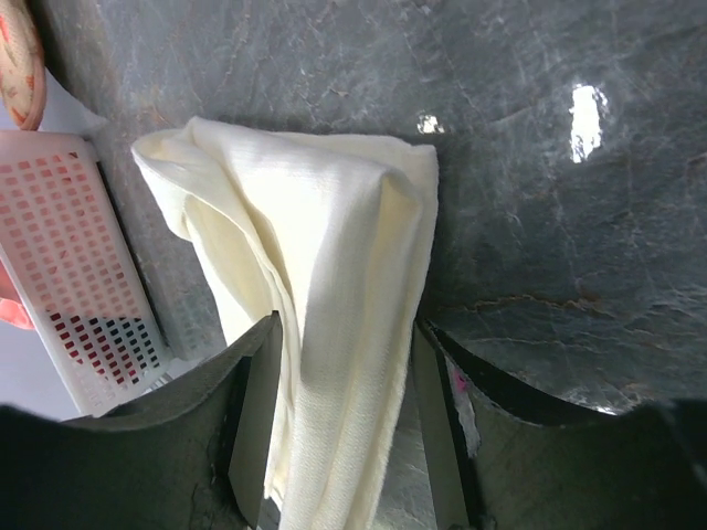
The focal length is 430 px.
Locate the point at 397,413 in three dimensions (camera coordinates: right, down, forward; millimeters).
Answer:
(16, 52, 152)

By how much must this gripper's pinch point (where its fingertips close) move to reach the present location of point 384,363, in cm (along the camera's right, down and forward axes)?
(1.3, 1.1, -1.0)

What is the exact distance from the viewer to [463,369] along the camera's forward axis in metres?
0.095

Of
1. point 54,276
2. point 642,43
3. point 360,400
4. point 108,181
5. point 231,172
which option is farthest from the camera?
point 108,181

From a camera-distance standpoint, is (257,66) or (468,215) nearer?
(468,215)

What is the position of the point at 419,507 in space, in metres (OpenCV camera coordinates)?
(0.033, 0.117, 0.208)

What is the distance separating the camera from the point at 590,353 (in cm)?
11.1

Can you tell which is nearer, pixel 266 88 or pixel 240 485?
pixel 240 485

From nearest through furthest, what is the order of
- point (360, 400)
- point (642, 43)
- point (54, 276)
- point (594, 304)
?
point (642, 43), point (594, 304), point (360, 400), point (54, 276)

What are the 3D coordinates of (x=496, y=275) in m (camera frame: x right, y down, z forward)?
(0.042, 0.003, 0.124)

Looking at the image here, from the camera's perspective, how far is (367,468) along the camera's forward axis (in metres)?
0.156

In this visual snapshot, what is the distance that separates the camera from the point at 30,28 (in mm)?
360

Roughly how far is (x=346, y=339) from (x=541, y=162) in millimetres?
72

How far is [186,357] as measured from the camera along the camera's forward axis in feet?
1.531

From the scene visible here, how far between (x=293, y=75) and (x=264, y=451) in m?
0.127

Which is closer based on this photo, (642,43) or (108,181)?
(642,43)

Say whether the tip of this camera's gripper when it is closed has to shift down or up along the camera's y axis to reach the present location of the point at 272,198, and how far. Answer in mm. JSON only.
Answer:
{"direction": "up", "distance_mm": 45}

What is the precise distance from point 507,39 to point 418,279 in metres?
0.069

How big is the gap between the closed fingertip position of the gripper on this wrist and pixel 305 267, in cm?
2.5

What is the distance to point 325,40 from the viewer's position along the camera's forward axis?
14.0 centimetres

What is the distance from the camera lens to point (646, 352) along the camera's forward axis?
10.1 cm

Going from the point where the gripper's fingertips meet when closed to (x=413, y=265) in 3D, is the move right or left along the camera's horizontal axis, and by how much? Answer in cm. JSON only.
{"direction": "right", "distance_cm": 2.1}

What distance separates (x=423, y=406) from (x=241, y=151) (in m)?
0.114

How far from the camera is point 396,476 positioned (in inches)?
8.43

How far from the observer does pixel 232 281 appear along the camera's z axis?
0.196 m

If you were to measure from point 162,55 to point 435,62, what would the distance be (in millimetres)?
184
